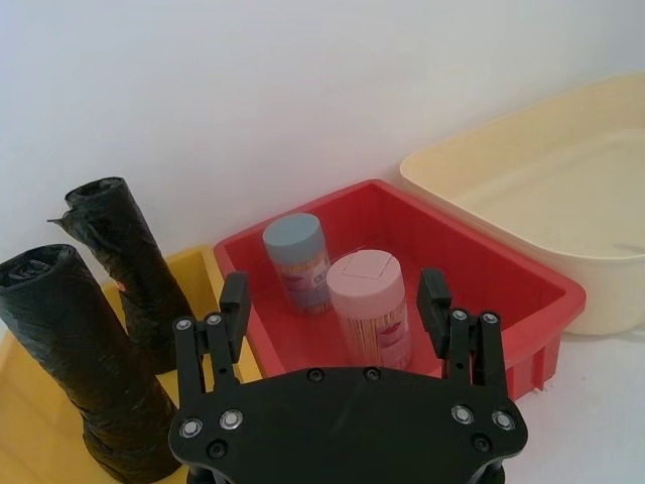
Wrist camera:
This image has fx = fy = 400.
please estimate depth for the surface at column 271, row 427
10.9 centimeters

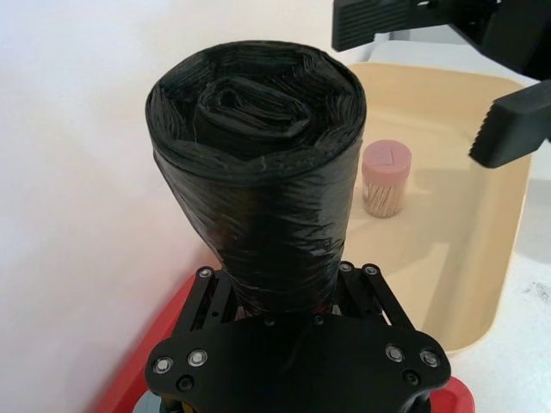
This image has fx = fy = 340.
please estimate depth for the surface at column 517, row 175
36.1 centimeters

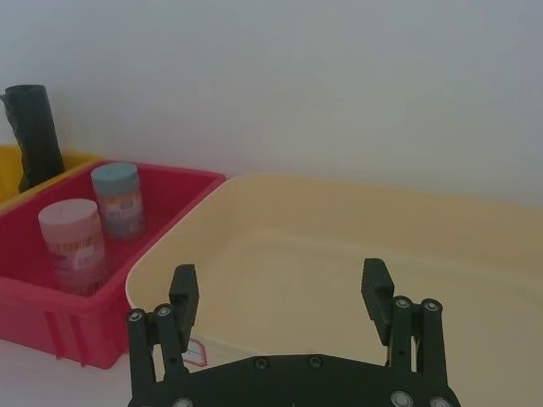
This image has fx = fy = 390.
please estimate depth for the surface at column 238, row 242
44.4 centimeters

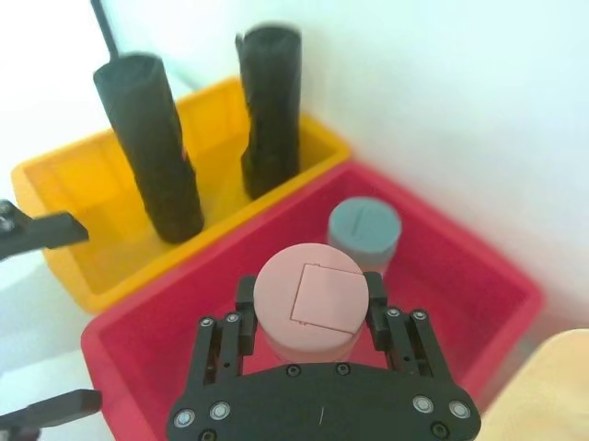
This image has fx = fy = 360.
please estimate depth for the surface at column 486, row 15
19.7 centimeters

